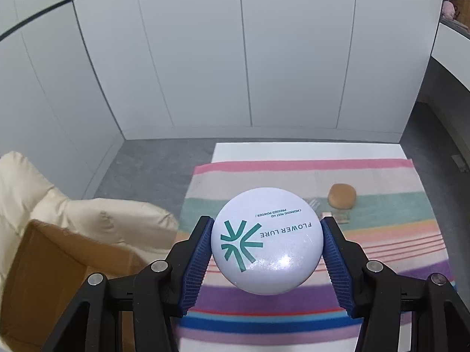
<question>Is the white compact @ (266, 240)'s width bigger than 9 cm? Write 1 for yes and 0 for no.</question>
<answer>0</answer>
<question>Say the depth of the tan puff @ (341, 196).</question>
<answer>48.3 cm</answer>
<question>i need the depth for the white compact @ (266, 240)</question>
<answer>10.6 cm</answer>
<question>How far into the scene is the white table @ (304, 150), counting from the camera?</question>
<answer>60.0 cm</answer>
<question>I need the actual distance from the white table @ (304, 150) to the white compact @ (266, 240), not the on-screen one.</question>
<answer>51.0 cm</answer>
